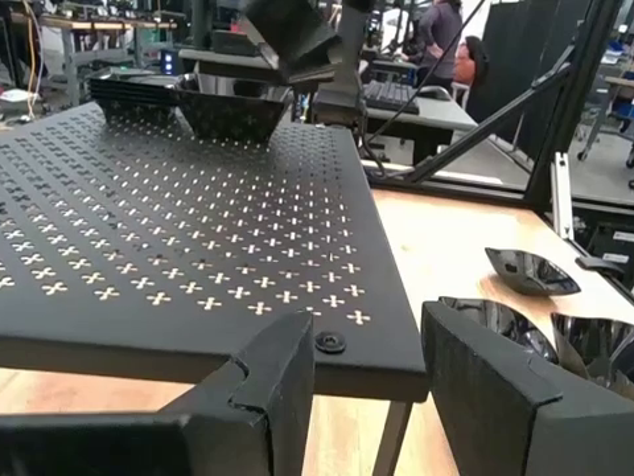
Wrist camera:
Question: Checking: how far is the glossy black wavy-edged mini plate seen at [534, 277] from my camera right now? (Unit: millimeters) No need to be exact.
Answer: 496 mm

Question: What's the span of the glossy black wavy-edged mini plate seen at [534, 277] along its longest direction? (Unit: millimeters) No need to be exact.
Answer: 95 mm

